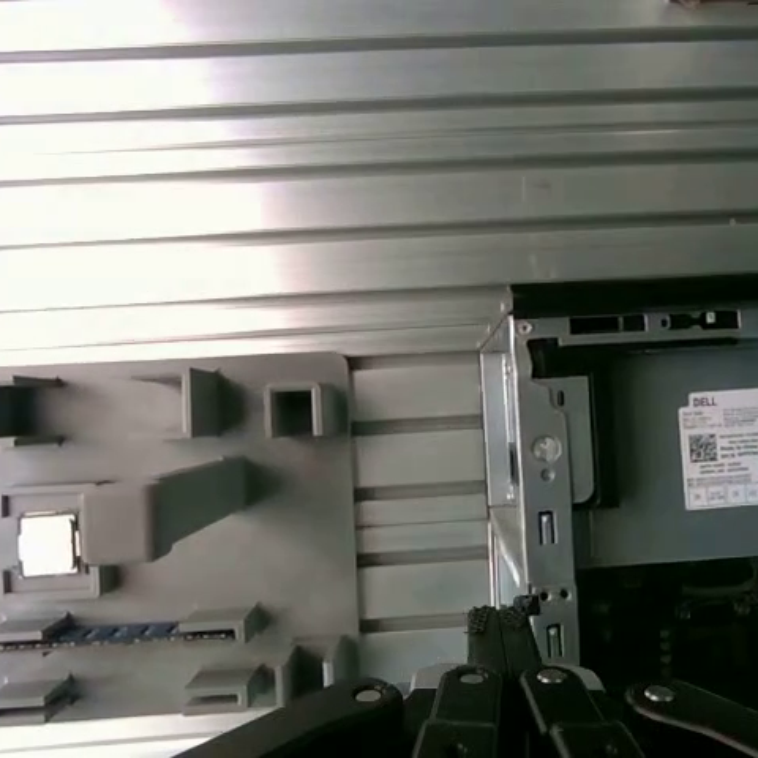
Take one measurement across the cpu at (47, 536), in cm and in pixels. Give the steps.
Actual span ≈ 3.6 cm
Edges: (46, 512), (49, 575)
Span in the image = √((49 - 46)² + (575 - 512)²) = 63 px
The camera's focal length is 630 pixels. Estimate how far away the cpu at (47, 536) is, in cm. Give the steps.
Distance = focal length · actual span / span in the image = 630 · 3.6 / 63 = 36.0 cm
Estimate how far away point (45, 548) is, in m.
0.353
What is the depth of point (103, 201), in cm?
38.1
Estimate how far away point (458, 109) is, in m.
0.389
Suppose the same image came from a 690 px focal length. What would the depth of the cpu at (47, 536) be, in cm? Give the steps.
Distance = focal length · actual span / span in the image = 690 · 3.6 / 63 = 39.4 cm
